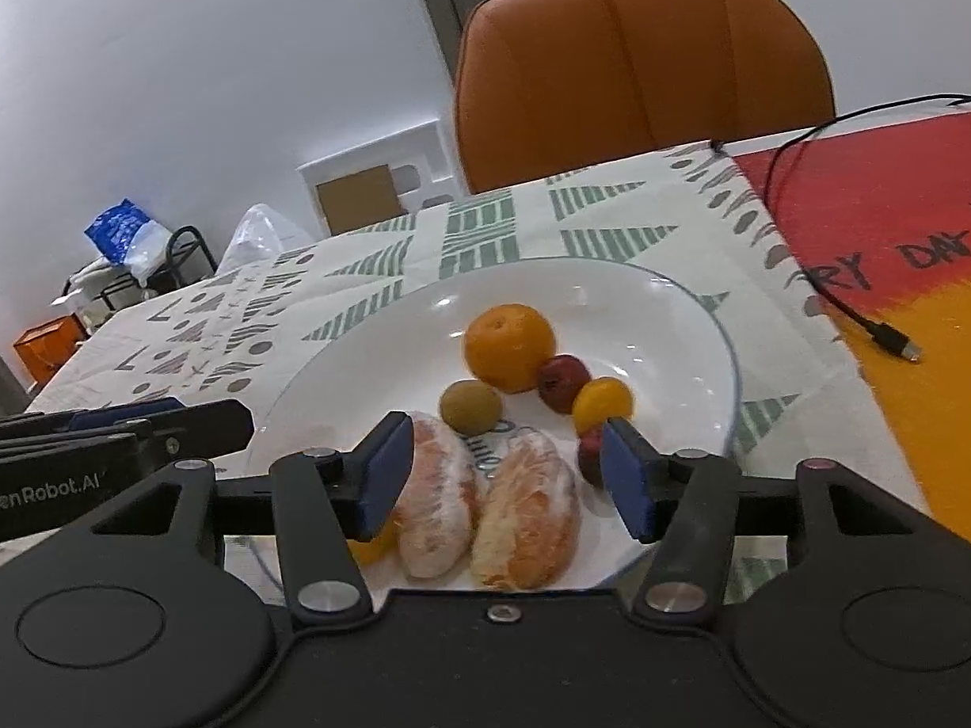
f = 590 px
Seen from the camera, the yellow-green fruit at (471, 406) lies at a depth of 25.5cm.
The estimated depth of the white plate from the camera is 26.4cm.
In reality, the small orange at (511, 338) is 3.7cm wide.
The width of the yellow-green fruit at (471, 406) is 2.6cm.
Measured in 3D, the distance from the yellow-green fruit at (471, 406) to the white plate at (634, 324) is 8.2cm.
